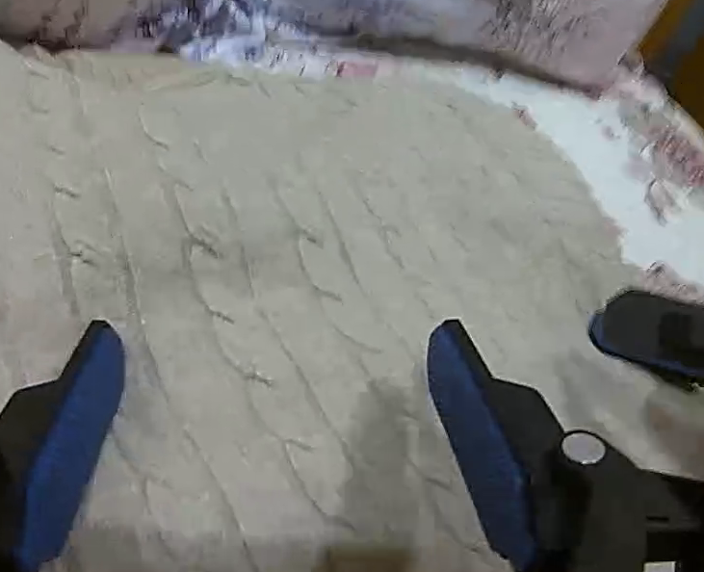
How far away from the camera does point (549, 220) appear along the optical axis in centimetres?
21.8

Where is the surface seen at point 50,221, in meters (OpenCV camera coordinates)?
(-0.069, -0.013, 0.123)

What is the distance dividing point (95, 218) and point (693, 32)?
1824 mm

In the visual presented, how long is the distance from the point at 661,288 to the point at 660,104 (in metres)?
0.36

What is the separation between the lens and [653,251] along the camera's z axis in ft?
1.17

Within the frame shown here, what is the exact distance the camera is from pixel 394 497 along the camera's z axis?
0.12 m

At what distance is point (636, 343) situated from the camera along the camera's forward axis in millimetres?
155

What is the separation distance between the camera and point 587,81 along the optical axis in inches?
18.30

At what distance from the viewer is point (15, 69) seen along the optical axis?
0.491 ft

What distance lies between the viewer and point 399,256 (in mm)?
170

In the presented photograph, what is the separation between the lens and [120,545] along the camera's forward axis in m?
0.09

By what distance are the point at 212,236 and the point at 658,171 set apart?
43.7 centimetres

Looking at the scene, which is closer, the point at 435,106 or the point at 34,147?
the point at 34,147

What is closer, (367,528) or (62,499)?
(62,499)

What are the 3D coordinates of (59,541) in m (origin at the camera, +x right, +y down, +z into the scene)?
(-0.040, 0.039, 0.072)

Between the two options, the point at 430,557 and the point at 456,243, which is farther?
the point at 456,243

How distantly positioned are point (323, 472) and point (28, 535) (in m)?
0.06

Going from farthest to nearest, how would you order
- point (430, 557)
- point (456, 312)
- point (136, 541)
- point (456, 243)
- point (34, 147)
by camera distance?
point (456, 243) → point (456, 312) → point (34, 147) → point (430, 557) → point (136, 541)

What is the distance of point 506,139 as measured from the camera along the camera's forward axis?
0.807 feet

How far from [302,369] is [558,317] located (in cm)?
9.9

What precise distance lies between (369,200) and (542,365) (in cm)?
7.4

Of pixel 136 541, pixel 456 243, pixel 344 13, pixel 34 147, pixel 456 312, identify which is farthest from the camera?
pixel 344 13

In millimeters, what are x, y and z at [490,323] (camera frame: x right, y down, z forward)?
(40, 11, 169)
